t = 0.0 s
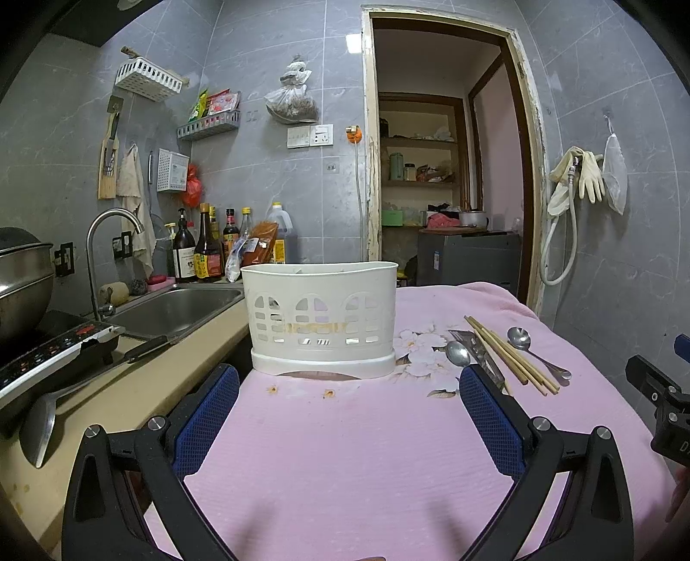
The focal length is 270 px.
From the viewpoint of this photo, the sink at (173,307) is 71.9 centimeters away.
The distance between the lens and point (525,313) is 45.4 centimeters.
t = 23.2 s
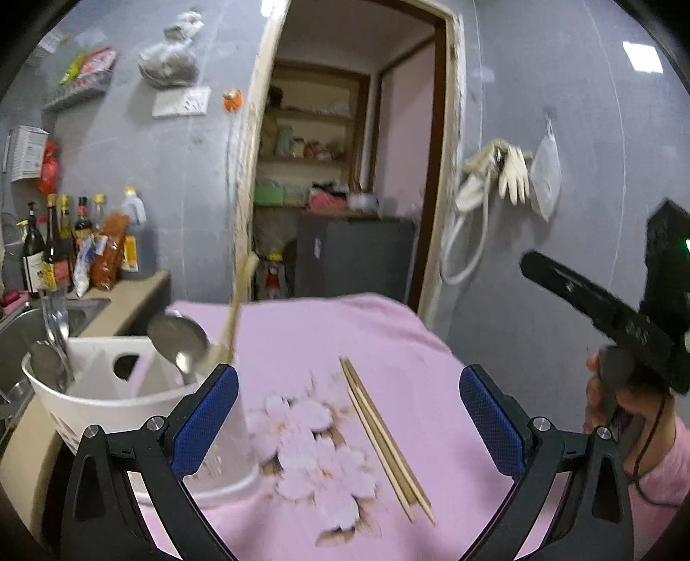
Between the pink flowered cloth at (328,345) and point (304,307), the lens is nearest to the pink flowered cloth at (328,345).
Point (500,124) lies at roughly 72.1 centimeters from the camera.
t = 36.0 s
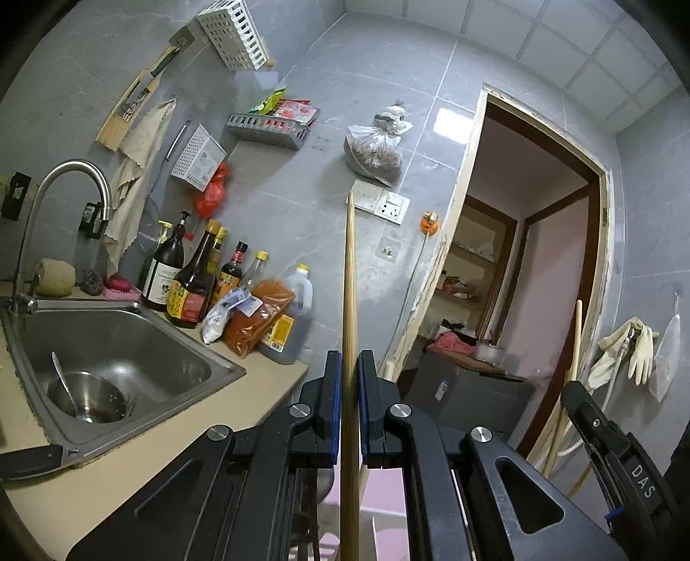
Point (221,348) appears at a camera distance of 55.3 centimeters.
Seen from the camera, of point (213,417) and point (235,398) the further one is point (235,398).
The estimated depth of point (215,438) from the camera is 6.3 centimeters.
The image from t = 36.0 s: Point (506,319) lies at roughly 168.5 centimeters from the camera.
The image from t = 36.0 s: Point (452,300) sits 202.2 centimeters from the camera.
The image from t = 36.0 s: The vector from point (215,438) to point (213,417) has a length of 30.8 centimeters.
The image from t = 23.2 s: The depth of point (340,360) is 37.4 centimeters.
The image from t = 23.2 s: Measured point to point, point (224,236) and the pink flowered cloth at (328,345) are 50.1 centimeters apart.
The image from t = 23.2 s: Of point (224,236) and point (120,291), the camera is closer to point (120,291).
